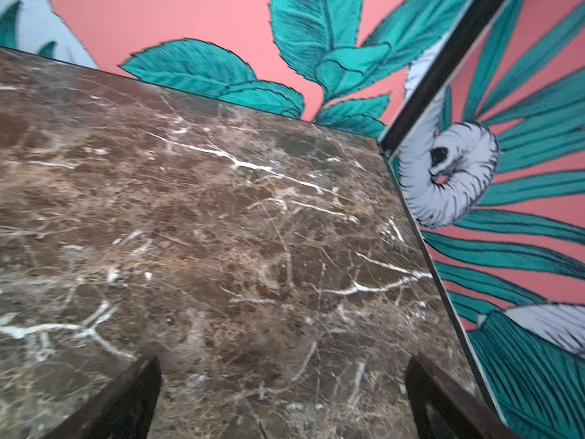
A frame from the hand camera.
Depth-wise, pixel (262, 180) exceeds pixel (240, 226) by 5.9 centimetres.
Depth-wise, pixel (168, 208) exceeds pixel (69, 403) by 11.8 centimetres.
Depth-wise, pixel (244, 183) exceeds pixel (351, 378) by 10.6 centimetres.
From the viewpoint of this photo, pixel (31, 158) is 26.6 centimetres away.
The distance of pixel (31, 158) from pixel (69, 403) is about 25.2 centimetres.
